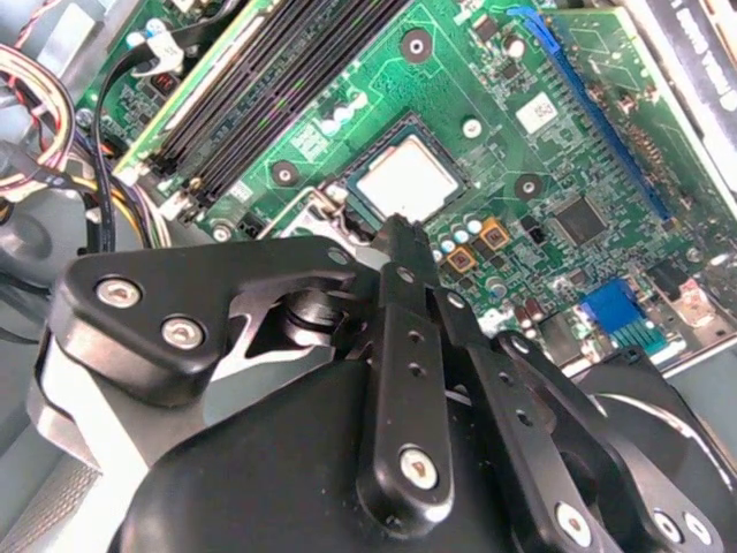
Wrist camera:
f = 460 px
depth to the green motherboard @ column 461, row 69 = 0.175 m
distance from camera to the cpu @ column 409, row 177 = 0.190 m
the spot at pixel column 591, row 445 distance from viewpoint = 0.097 m
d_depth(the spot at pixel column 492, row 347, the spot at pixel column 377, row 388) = 0.042 m
